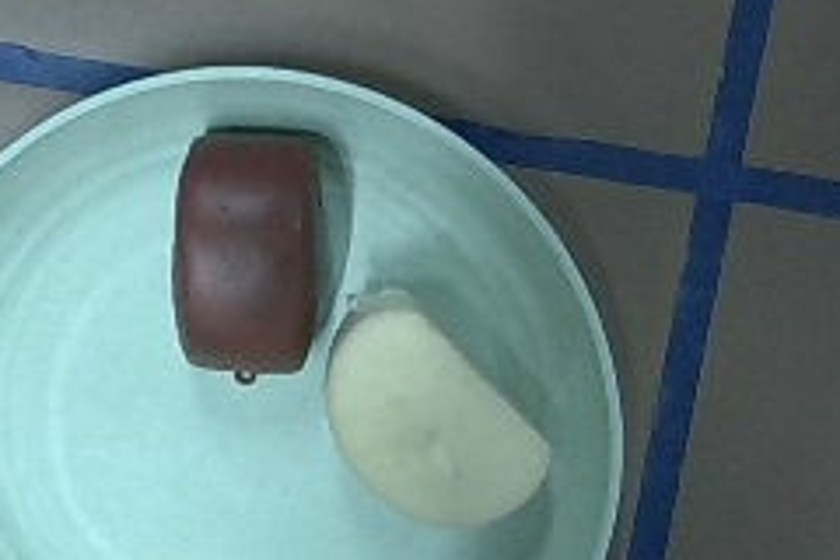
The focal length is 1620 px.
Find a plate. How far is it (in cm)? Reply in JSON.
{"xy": [89, 537], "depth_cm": 46.1}
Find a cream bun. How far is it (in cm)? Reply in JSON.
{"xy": [439, 411], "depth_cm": 41.2}
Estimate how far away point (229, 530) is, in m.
0.458
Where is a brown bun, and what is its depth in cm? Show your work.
Pixel: (253, 246)
Endpoints: (252, 131), (252, 379)
Size in pixels = 379 - 131 = 248 px
Physical size ≈ 6.5 cm
Depth = focal length × physical size / size in pixels = 1620 × 6.5 / 248 = 42.5 cm
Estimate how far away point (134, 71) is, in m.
0.454
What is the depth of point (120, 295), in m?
0.456
